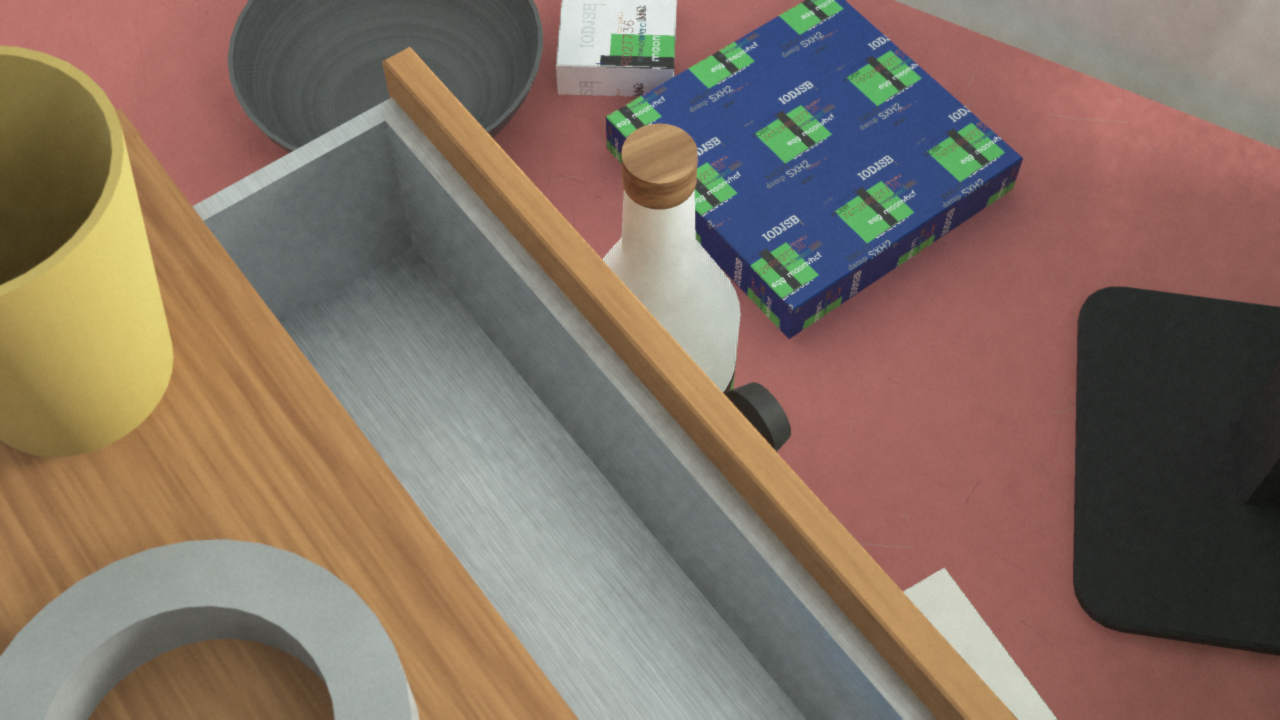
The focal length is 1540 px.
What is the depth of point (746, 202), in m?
0.929
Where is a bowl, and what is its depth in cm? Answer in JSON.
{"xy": [345, 46], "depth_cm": 102.6}
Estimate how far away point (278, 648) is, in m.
0.429
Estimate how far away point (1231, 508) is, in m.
0.848
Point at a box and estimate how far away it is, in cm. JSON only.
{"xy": [615, 46], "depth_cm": 99.9}
